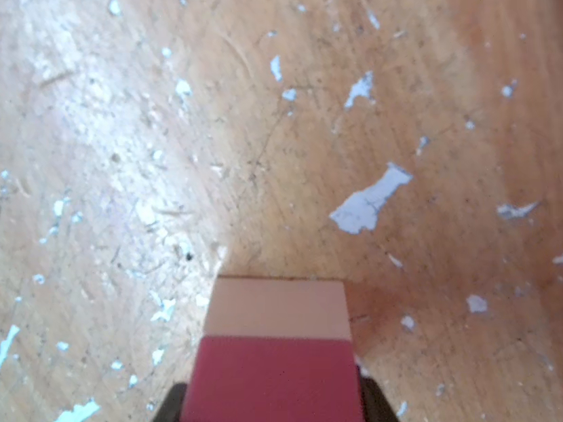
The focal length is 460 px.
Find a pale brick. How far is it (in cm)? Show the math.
Location: (276, 304)
Endpoints: (209, 305), (347, 312)
Apparent size = sqrt((347 - 209)^2 + (312 - 305)^2) = 138 px
True size: about 2.9 cm
Distance = focal length * true size / apparent size = 460 * 2.9 / 138 = 9.7 cm
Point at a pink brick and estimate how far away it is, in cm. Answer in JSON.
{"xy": [270, 370], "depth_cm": 8.4}
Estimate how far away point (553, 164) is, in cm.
8.9
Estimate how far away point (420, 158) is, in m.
0.090
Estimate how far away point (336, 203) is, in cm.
9.4
